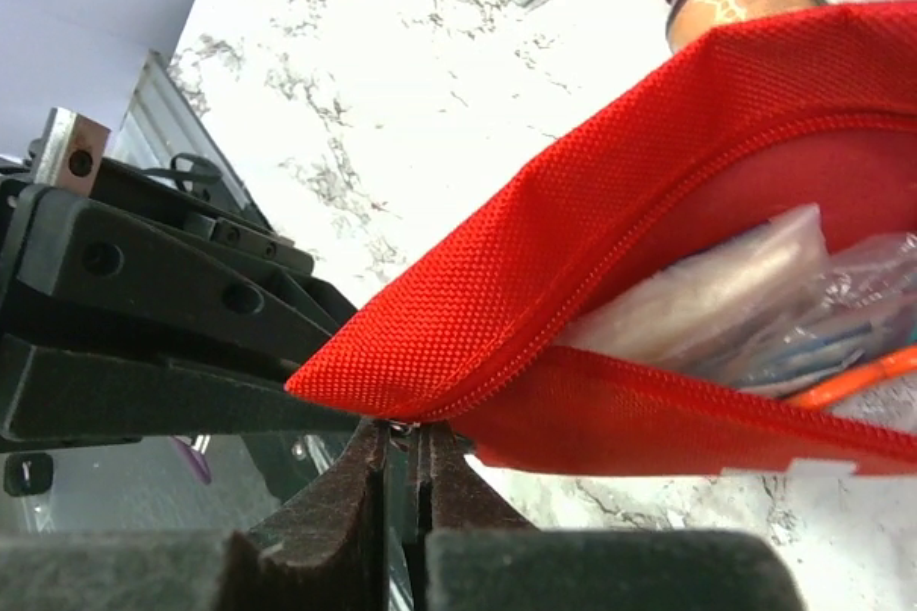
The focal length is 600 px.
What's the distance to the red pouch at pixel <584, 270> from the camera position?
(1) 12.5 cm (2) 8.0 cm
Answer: 1
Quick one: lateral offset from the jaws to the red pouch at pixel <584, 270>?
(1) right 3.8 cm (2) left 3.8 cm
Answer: 1
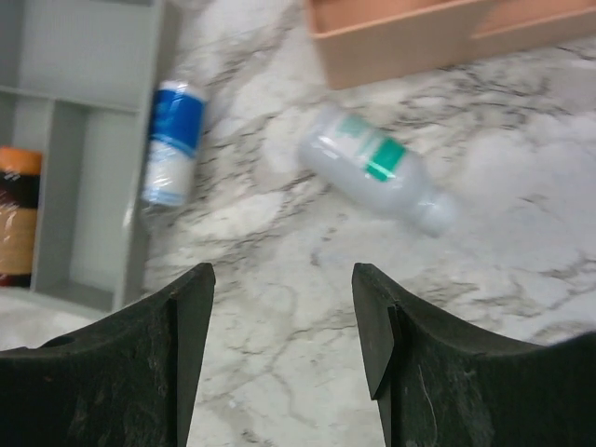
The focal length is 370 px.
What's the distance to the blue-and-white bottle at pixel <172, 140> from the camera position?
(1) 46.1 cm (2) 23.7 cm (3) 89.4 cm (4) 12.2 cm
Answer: 2
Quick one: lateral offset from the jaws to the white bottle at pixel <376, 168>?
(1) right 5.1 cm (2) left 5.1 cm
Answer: 1
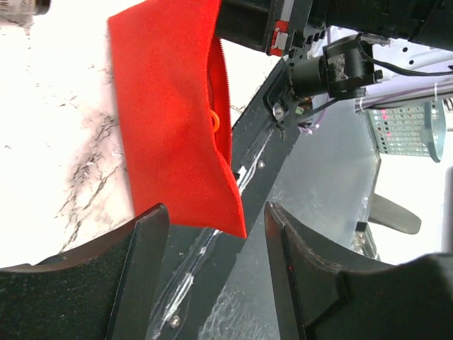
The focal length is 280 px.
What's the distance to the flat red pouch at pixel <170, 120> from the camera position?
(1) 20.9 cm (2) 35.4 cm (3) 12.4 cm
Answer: 1
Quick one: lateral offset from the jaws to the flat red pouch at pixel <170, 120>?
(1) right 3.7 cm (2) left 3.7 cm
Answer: 2
